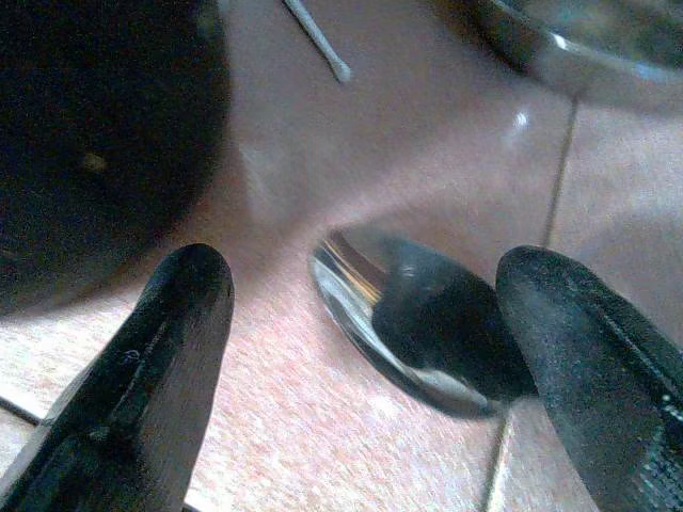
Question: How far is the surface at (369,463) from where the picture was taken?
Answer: 108 mm

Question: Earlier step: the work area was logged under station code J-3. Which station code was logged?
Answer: The logged station code was J-3.

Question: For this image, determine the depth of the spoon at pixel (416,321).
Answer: 112 mm

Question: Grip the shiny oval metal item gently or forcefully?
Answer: Gently

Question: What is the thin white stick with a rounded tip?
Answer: It looks like a cotton swab.

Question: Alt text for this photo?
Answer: A robot gripper's two dark fingers reach toward a shiny metal object on a tiled surface.

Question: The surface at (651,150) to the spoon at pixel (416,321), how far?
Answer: 145 mm

